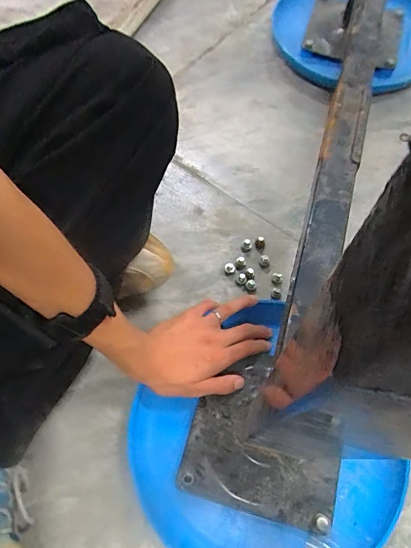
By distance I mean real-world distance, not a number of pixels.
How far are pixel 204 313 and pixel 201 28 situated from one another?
1.995 ft

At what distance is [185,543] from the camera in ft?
1.23

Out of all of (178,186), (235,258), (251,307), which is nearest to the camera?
(251,307)

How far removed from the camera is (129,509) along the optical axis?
400 mm

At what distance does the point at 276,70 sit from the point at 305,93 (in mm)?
70

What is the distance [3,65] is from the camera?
1.183 feet

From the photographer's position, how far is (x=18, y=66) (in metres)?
0.36

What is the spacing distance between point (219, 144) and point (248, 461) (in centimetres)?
46.3

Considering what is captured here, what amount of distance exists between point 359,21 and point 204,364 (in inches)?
20.14

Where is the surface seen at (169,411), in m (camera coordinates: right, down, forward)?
(-0.040, 0.155, 0.426)

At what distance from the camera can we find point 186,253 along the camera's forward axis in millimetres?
537

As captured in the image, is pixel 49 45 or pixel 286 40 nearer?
pixel 49 45

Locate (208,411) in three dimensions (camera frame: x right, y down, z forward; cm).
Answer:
(0.4, 15.2, 41.7)

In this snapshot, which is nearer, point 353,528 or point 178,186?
point 353,528

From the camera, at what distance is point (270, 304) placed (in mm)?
468

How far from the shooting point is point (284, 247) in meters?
0.54

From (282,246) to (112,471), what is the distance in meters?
0.35

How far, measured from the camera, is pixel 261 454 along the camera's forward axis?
0.39 m

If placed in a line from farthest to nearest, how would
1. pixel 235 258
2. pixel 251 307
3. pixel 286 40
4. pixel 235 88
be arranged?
1. pixel 286 40
2. pixel 235 88
3. pixel 235 258
4. pixel 251 307

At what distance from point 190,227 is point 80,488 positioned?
34.9cm

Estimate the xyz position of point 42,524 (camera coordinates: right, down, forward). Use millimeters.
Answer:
(-169, 260, 393)

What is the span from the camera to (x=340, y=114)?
0.46 m

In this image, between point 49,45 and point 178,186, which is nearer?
point 49,45
